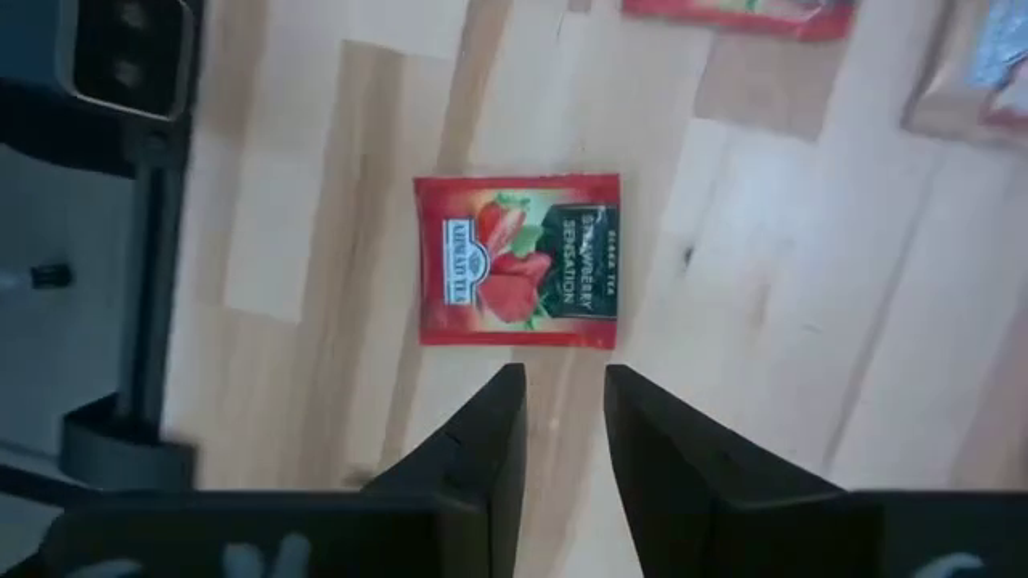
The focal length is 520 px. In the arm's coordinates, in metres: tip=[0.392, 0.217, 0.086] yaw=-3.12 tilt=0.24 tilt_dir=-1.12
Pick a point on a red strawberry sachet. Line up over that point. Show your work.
Red strawberry sachet: pixel (519, 262)
Spot straight below the gripper: (566, 307)
Offset right in the picture ≈ -0.018 m
Offset up in the picture ≈ 0.016 m
Picture right, in the arm's axes = (cos(yaw), sin(yaw)) = (cos(-3.12), sin(-3.12)) = (-1.000, -0.022)
Picture up, in the arm's axes = (-sin(yaw), cos(yaw)) = (0.022, -1.000)
Move = offset right × picture right + offset up × picture up = -0.018 × (-1.000, -0.022) + 0.016 × (0.022, -1.000) = (0.018, -0.016) m
New position = tip + move = (0.392, 0.217) + (0.018, -0.016) = (0.410, 0.201) m
Length of the move = √(0.018² + (-0.016)²) = 0.024 m
Already lined up (within 0.02 m)? 0.024 ≥ 0.02, so no
